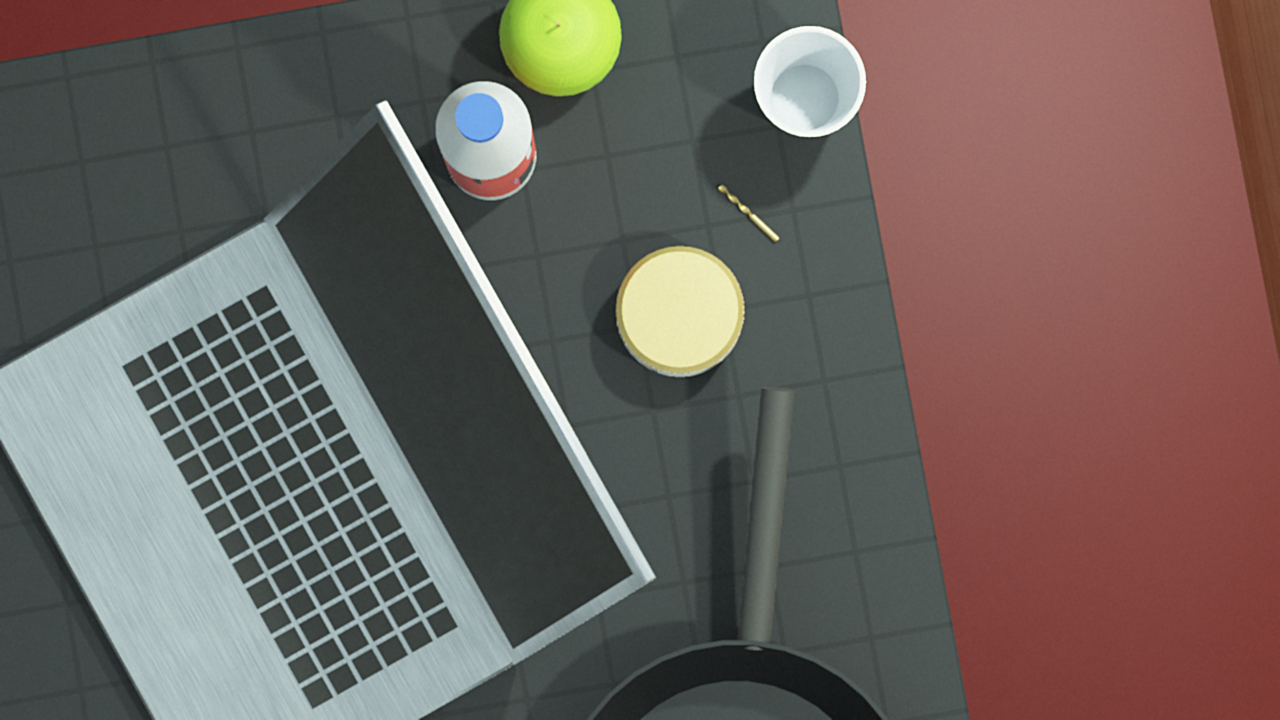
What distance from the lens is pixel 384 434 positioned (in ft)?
8.40

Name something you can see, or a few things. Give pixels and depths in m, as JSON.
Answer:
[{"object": "can", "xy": [679, 311], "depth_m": 2.545}, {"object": "laptop", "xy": [317, 463], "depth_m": 2.559}]

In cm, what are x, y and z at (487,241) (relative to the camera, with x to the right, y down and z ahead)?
(-10.3, -8.0, 258.4)

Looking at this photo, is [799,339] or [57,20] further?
[57,20]

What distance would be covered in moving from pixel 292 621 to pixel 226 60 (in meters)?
0.38

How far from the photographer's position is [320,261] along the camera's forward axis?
253.5cm

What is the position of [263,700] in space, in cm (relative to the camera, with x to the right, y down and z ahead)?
(-25.0, 22.7, 254.7)

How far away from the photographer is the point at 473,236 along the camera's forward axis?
101.76 inches

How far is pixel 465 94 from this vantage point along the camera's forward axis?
244.9 cm

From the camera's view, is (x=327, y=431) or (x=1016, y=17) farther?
(x=1016, y=17)

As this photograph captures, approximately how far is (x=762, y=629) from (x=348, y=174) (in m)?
0.40

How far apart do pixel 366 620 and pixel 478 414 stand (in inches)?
7.43

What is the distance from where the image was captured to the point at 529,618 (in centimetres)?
250.6

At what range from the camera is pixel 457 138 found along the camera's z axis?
2438 mm

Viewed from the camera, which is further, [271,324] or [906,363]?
[906,363]

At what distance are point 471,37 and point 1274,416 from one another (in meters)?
0.91

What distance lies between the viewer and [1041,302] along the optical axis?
318.5cm

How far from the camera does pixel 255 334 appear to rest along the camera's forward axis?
2566 millimetres
